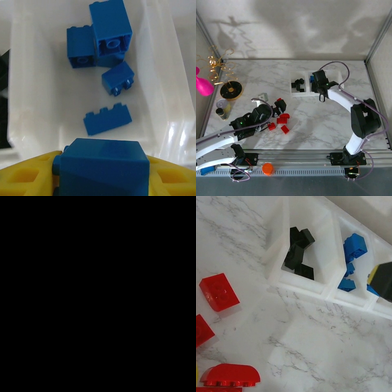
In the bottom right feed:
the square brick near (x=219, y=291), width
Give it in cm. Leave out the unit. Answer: 3.6
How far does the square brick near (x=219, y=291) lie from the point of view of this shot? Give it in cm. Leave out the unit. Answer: 27.2
